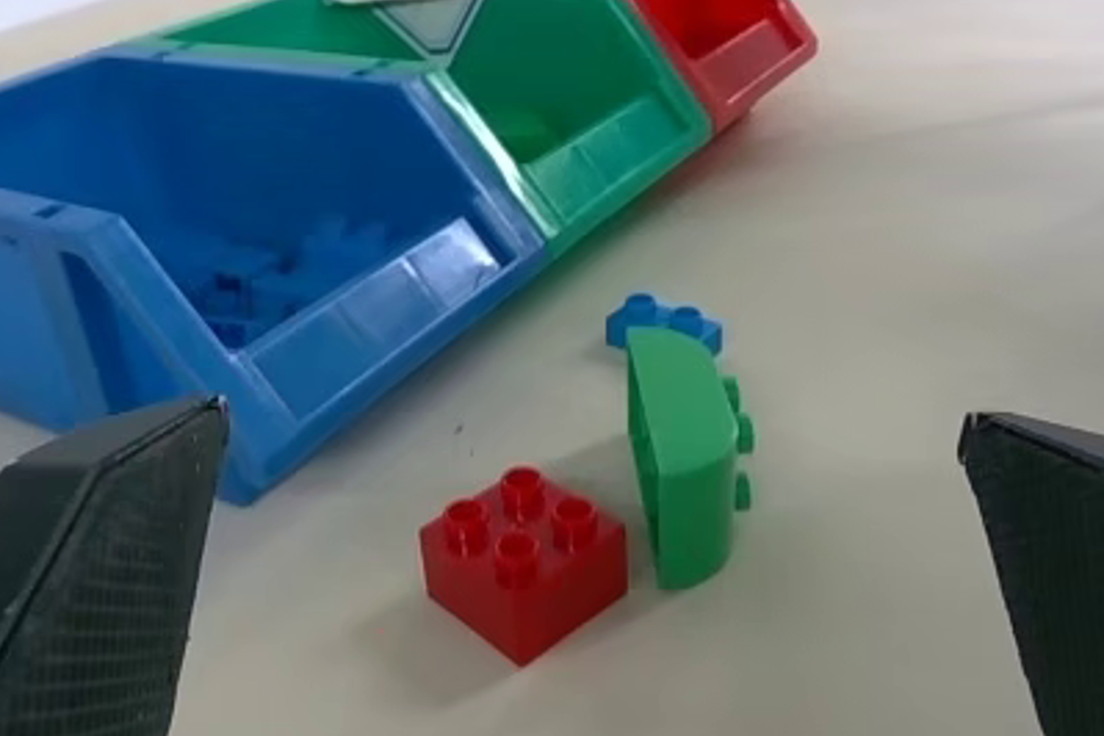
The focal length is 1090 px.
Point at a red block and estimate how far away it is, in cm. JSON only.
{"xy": [521, 560], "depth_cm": 21.0}
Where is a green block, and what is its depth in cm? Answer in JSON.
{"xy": [693, 435], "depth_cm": 22.9}
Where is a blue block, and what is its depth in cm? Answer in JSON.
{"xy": [70, 236], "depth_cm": 23.9}
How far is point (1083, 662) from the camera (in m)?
0.081
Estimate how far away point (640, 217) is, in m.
0.402
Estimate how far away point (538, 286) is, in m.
0.363
